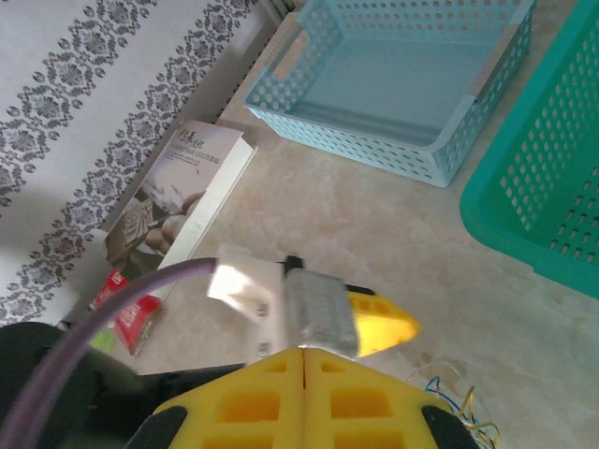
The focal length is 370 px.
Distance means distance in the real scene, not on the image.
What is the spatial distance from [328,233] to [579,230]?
0.239m

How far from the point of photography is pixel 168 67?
63.2cm

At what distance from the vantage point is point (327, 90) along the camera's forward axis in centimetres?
53.5

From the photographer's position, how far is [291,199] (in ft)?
1.597

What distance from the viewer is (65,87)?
1.766ft

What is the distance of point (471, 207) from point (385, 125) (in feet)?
0.754

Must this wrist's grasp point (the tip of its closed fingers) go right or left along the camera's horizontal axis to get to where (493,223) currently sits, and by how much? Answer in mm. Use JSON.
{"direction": "right", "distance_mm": 132}

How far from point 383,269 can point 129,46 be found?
0.526 metres

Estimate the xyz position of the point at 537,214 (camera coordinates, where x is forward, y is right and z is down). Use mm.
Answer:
(311, 203, -12)

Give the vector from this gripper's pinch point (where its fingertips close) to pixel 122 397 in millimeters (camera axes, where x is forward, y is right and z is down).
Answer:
(53, -72, 32)

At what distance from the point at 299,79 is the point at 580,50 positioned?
346mm

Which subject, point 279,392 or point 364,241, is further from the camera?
point 364,241

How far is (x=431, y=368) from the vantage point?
1.048 feet

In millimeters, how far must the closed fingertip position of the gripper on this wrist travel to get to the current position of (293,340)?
38

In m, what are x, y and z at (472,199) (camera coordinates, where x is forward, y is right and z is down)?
(0.255, 0.120, -0.020)

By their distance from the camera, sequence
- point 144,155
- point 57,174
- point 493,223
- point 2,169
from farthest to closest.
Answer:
point 144,155, point 57,174, point 2,169, point 493,223

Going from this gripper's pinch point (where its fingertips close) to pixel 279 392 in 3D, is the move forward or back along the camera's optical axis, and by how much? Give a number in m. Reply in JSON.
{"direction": "back", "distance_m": 0.024}

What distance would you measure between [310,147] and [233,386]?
0.463 m

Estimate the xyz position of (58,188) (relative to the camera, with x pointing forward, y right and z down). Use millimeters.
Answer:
(576, -381, -63)

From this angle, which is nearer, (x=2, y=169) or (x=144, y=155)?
(x=2, y=169)

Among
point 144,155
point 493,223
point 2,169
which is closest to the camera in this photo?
point 493,223

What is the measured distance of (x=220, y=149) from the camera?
54.5 cm

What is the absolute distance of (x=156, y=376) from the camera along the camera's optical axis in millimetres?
200

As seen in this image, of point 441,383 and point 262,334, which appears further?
point 441,383

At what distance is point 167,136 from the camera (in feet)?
2.203

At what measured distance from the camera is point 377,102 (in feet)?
1.557
